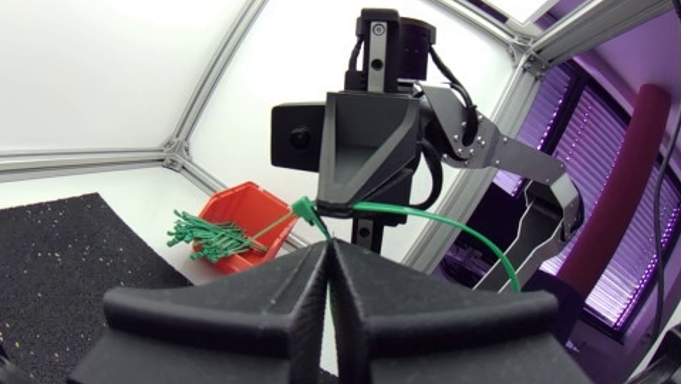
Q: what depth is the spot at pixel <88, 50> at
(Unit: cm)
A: I'd estimate 40.3 centimeters.
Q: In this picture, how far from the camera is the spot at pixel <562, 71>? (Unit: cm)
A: It's 200.2 centimeters away.
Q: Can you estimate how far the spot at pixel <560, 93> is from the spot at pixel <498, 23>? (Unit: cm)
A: That's roughly 194.4 centimeters.
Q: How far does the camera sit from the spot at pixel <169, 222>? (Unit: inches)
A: I'd estimate 23.3 inches.
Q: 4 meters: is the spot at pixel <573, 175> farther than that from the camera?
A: No.
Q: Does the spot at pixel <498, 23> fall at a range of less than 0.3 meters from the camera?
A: No.
